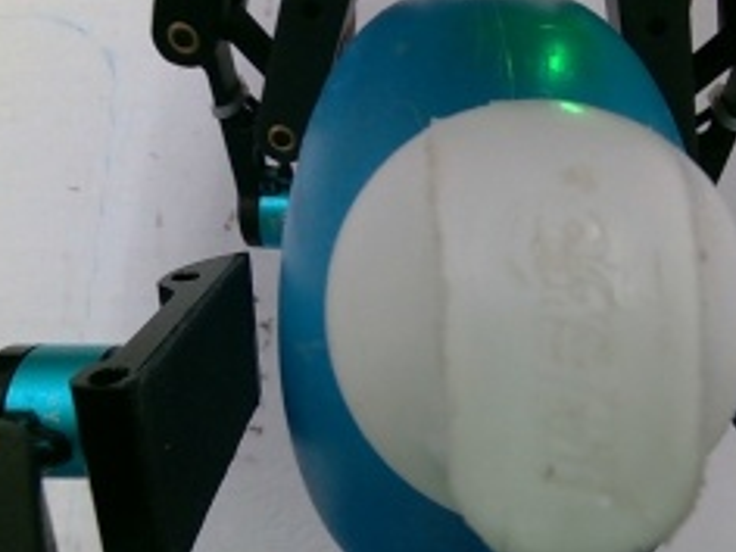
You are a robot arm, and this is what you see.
Q1. Give me the range from the camera to the point at x=176, y=244.
a: 11.6 inches
b: 6.2 inches
A1. a

Q2. Say the depth of the point at x=85, y=10.
a: 6.0 inches
b: 12.2 inches
c: 24.8 inches
A2. b

Q3. From where this photo was taken, how far away is the point at x=235, y=513?
a: 11.0 inches
b: 16.2 inches
c: 7.4 inches
d: 5.0 inches
A3. a

Q4. Which is nearer to the camera, would you say: the point at x=95, y=397 or the point at x=129, y=257?
a: the point at x=95, y=397
b: the point at x=129, y=257
A4. a

Q5. So how far away from us is the point at x=297, y=481 in this picture?
a: 10.9 inches
b: 20.2 inches
A5. a

